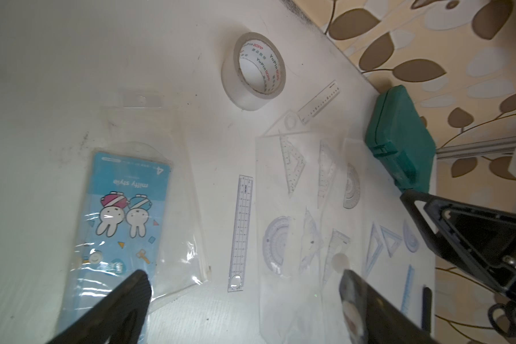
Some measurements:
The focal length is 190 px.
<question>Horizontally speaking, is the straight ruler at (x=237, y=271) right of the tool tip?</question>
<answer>nope</answer>
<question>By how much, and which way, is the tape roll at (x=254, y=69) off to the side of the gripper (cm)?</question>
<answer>right by 1.7</answer>
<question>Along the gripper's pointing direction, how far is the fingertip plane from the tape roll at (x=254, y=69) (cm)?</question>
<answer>31.9</answer>
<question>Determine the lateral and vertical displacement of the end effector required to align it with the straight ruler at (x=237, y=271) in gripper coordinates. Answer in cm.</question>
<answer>left by 1.1; down by 16.8</answer>
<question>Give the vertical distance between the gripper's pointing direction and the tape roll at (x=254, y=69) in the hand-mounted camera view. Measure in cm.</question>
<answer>up by 8.5</answer>
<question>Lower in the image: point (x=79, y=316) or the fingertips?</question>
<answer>point (x=79, y=316)</answer>
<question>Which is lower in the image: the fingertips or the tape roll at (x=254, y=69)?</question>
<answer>the fingertips</answer>
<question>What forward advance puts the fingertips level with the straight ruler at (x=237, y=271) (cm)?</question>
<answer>13.1</answer>
